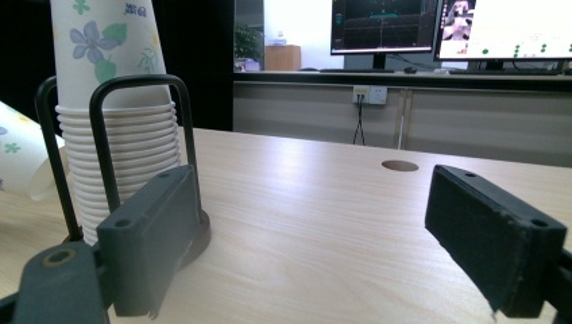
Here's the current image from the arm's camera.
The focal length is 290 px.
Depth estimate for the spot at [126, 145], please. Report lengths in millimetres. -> 179
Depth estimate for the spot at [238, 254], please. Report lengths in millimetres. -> 220
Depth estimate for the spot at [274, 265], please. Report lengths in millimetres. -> 207
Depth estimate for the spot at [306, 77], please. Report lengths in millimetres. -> 1529
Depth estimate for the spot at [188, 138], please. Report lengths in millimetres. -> 219
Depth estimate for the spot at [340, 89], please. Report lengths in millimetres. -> 1549
